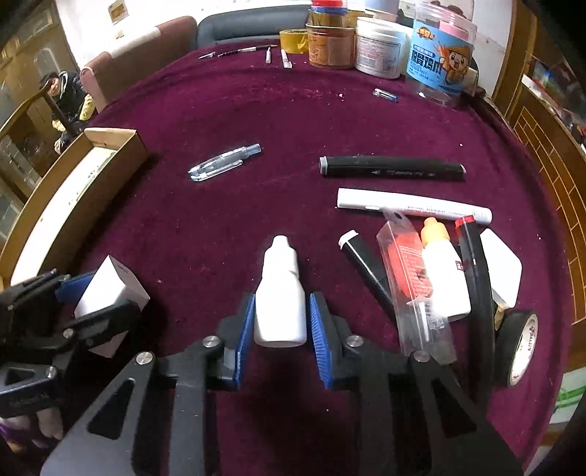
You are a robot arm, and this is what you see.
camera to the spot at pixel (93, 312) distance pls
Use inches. 3.5 inches
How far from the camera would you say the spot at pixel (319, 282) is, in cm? 13.1 centimetres
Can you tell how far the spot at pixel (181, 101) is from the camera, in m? 0.272 metres
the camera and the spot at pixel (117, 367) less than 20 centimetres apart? Yes
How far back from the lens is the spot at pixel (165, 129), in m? 0.236 metres
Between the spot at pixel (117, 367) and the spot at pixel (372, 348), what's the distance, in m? 0.162 metres
